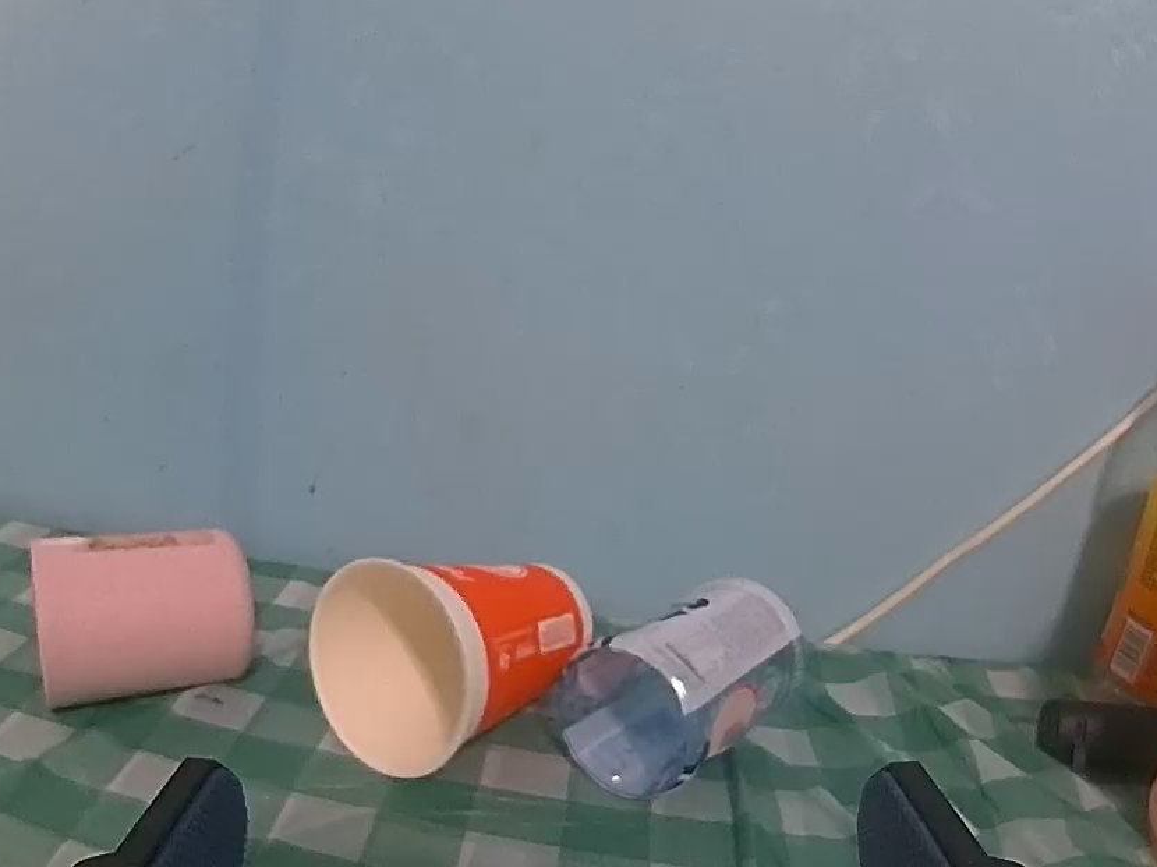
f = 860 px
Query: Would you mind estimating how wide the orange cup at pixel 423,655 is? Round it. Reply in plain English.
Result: Close to 10 cm.
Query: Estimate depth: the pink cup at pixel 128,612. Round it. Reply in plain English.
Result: It's roughly 31 cm from the lens.
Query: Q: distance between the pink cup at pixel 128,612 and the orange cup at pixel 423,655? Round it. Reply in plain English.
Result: Somewhere around 12 cm.
